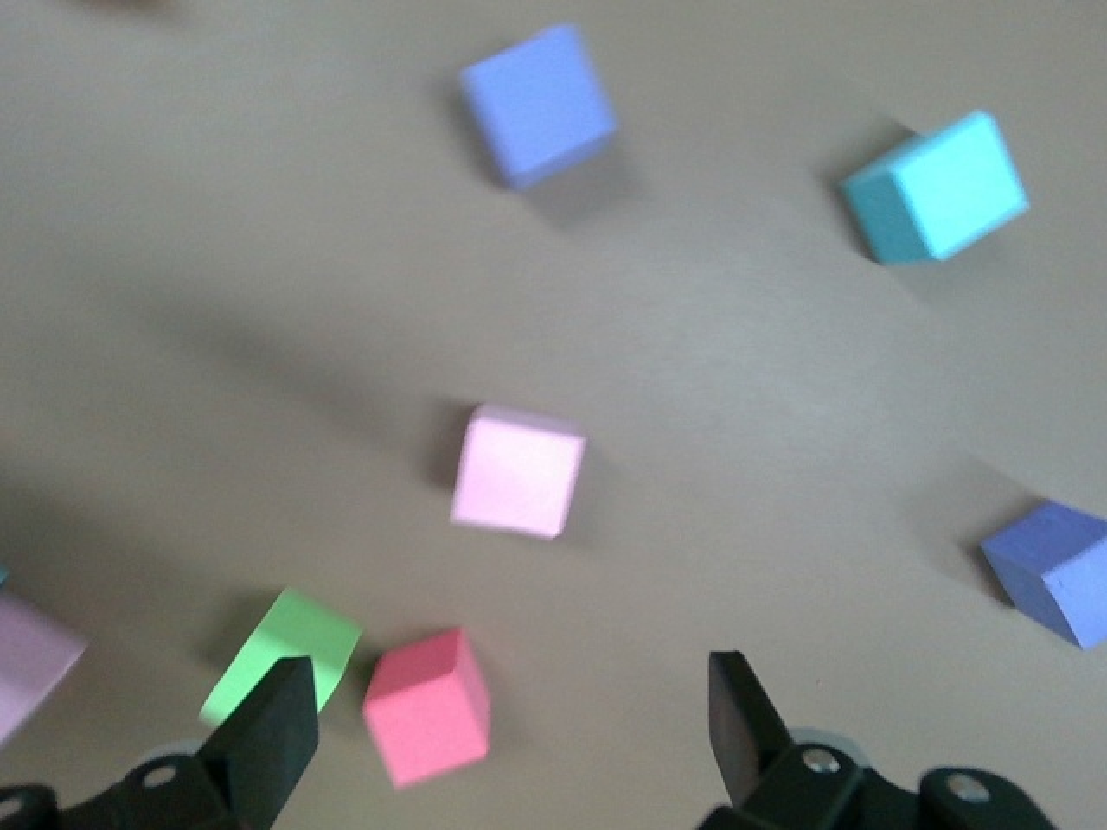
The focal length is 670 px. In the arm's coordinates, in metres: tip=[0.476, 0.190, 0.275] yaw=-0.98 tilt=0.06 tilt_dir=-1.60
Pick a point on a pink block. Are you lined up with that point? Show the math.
Pink block: pixel (518, 471)
Where the gripper would land: (515, 464)
Gap right in the picture ≈ 0.001 m
Gap up in the picture ≈ -0.003 m
Picture right, in the arm's axes = (cos(yaw), sin(yaw)) = (cos(-0.98), sin(-0.98)) = (0.557, -0.830)
Picture up, in the arm's axes = (-sin(yaw), cos(yaw)) = (0.830, 0.557)
Move = gap right × picture right + gap up × picture up = 0.001 × (0.557, -0.830) + (-0.003) × (0.830, 0.557) = (-0.002, -0.003) m
Goal = tip + move = (0.476, 0.190) + (-0.002, -0.003) = (0.474, 0.187) m
Distance to move = √((-0.002)² + (-0.003)²) = 0.004 m
Lined up (within 0.02 m)? 0.004 < 0.02, so yes
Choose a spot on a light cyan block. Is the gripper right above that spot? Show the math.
Light cyan block: pixel (938, 187)
Where the gripper would land: (515, 464)
Gap right in the picture ≈ 0.244 m
Gap up in the picture ≈ 0.154 m
Picture right, in the arm's axes = (cos(yaw), sin(yaw)) = (cos(-0.98), sin(-0.98)) = (0.557, -0.830)
Picture up, in the arm's axes = (-sin(yaw), cos(yaw)) = (0.830, 0.557)
Move = gap right × picture right + gap up × picture up = 0.244 × (0.557, -0.830) + 0.154 × (0.830, 0.557) = (0.264, -0.117) m
Goal = tip + move = (0.476, 0.190) + (0.264, -0.117) = (0.740, 0.073) m
Distance to move = √(0.264² + (-0.117)²) = 0.289 m
Lined up (within 0.02 m)? 0.289 ≥ 0.02, so no
